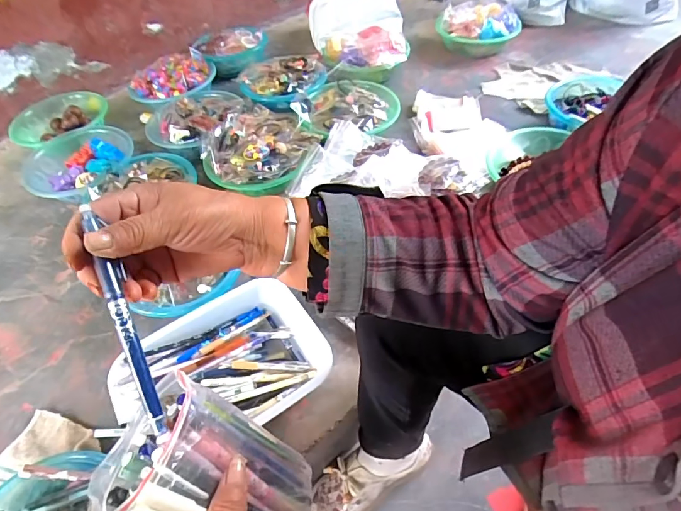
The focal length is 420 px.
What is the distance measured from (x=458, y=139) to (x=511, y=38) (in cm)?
49.6

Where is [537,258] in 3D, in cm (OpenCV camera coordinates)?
(13.4, 0.2, 28.9)

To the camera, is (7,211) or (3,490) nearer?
(3,490)

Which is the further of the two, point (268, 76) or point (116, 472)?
point (268, 76)

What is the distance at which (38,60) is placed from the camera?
1.125 m

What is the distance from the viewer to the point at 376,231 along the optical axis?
326 mm

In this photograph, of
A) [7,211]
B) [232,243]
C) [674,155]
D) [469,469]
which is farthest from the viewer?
[7,211]

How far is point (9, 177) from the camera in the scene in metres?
1.040

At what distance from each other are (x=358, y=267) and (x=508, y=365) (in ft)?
0.618

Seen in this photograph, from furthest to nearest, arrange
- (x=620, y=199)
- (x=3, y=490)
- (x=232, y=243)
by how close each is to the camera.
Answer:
(x=3, y=490) → (x=232, y=243) → (x=620, y=199)

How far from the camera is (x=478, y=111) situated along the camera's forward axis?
3.490ft

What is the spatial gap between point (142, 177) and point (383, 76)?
2.221 feet

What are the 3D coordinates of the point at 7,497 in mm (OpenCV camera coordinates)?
(-414, 301, 504)

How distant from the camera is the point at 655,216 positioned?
217 mm

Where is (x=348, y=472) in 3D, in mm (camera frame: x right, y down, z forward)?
(11, 345, 662)

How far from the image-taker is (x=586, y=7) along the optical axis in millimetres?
1426

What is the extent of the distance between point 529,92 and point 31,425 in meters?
1.289

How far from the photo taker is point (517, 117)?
105.8cm

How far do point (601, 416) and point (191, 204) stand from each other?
278mm

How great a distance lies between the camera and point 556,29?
4.506 ft

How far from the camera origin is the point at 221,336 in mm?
647

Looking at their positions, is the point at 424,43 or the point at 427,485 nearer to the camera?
the point at 427,485

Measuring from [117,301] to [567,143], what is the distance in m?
0.296
